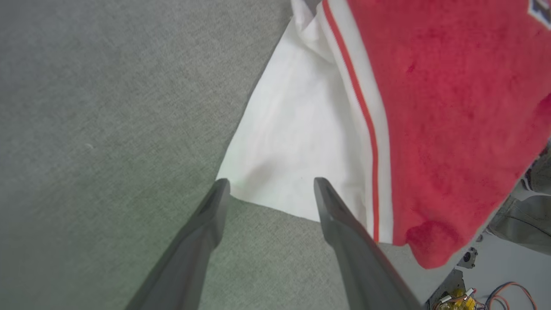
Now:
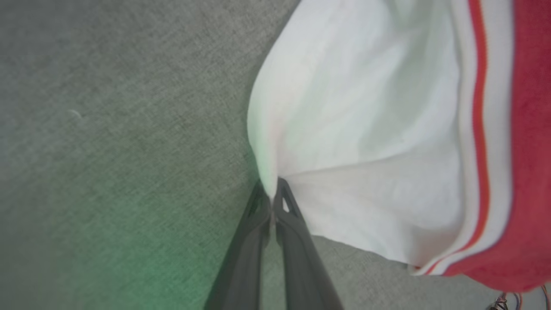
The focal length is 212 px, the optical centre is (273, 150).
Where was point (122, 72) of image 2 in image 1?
[119, 118]
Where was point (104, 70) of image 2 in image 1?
[108, 118]
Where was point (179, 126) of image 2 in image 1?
[155, 149]
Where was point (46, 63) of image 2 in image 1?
[71, 115]
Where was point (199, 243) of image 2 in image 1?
[171, 231]
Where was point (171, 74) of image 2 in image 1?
[150, 117]
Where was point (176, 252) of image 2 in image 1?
[154, 239]
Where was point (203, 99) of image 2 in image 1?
[171, 131]
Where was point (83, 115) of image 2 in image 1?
[94, 146]
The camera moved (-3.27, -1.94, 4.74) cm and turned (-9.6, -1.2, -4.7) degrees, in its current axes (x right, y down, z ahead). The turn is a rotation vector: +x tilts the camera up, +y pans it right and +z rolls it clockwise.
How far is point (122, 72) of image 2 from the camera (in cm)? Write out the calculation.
Match in image 1: (119, 118)
Lens distortion: small
Without the rotation = (119, 118) rotated by (9.6, 1.2, 4.7) degrees = (124, 68)
Shift in y = 68 - 72 = -4 px, too small to triangulate
Depth by eye: about 8.3 cm
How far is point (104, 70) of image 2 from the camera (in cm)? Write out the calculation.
Match in image 1: (108, 118)
Lens distortion: too large to triangulate
Depth by eye: about 8.2 cm
